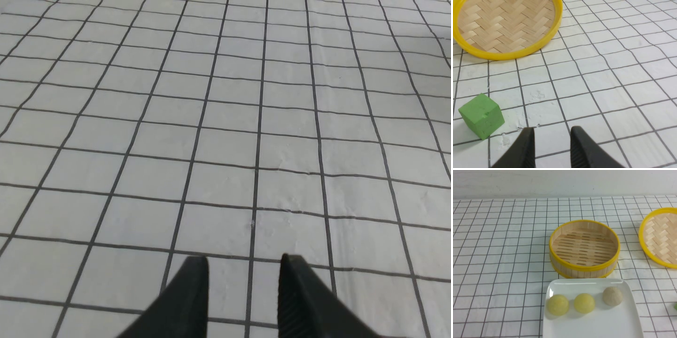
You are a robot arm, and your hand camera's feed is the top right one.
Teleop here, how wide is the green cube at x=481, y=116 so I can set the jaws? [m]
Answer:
Approximately 0.044m
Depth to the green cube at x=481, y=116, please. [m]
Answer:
Approximately 0.225m
